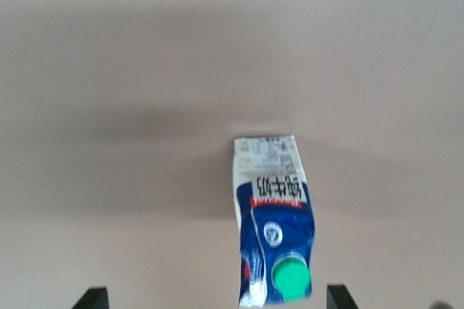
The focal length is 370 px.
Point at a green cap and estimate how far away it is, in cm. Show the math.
Position in the image: (292, 274)
Endpoints: (273, 282), (308, 273)
Size in pixels = sqrt((308 - 273)**2 + (282 - 273)**2) = 36 px
Physical size ~ 2.9 cm
Distance from the camera = focal length * physical size / size in pixels = 370 * 2.9 / 36 = 29.8 cm
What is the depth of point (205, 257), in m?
0.556
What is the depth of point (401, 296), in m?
0.589
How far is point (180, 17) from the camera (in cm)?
40.9
